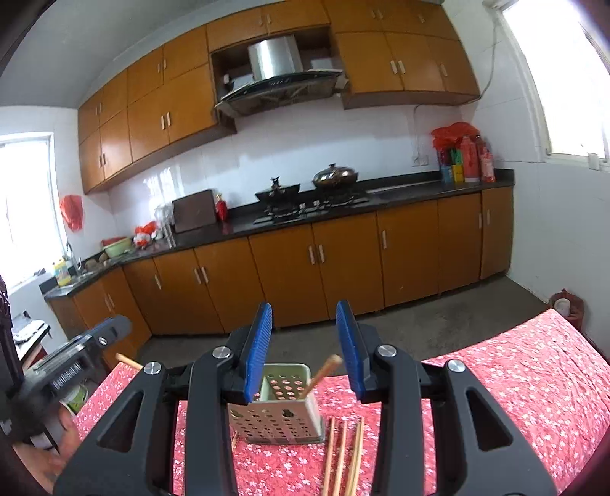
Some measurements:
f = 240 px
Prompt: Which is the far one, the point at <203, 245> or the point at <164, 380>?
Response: The point at <203, 245>

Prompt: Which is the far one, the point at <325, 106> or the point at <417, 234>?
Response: The point at <325, 106>

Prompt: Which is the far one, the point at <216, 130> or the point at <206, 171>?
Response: The point at <206, 171>

